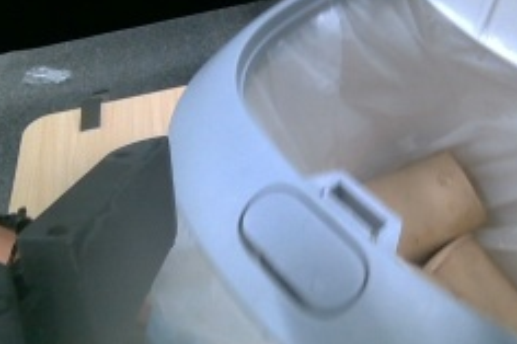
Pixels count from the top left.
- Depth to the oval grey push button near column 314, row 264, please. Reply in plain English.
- Estimated at 128 mm.
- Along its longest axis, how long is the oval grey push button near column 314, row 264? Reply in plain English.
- Somewhere around 41 mm.
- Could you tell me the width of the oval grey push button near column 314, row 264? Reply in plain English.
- 20 mm or so.
